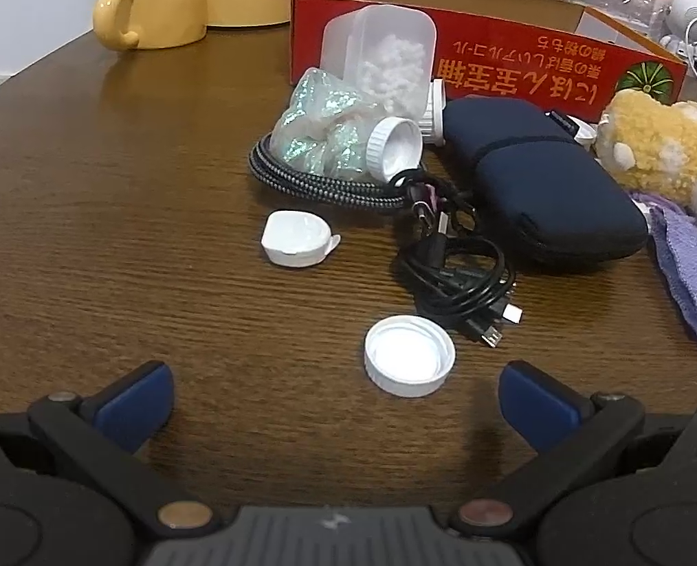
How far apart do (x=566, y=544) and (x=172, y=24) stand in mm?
498

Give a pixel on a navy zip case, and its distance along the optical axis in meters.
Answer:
[540, 186], 0.216 meters

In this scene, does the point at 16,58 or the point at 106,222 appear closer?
the point at 106,222

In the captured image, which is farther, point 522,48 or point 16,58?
point 16,58

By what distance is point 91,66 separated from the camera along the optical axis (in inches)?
15.37

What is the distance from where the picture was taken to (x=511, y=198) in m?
0.215

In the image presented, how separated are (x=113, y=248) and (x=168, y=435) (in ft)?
0.329

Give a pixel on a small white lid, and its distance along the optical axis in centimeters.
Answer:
(296, 239), 20.4 centimeters

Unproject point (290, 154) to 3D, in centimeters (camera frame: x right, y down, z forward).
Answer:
(-2.6, -5.7, 22.1)

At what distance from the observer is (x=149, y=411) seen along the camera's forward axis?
0.125 meters

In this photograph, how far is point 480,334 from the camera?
18.3 cm

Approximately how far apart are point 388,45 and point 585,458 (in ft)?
0.779

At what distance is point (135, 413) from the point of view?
0.117m

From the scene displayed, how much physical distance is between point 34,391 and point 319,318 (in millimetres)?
107

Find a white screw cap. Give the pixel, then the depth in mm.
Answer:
[410, 356], 167 mm

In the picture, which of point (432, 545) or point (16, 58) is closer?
point (432, 545)

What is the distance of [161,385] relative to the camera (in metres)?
0.132

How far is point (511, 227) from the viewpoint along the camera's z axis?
208 mm

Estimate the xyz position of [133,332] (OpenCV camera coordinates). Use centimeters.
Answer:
(-7.8, 1.9, 17.5)

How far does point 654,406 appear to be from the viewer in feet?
0.544
